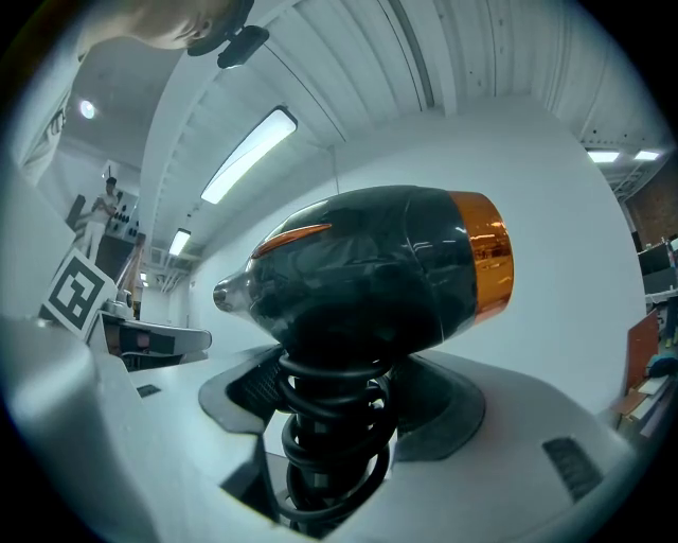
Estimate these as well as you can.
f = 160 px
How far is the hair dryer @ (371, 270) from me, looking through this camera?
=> 6.7 cm
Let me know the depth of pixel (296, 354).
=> 9.3 cm
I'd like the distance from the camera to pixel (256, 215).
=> 177.3 cm
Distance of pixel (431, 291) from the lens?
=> 6.5 cm
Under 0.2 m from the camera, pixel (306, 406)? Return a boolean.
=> True
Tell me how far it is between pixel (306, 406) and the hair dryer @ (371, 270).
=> 9.0 cm
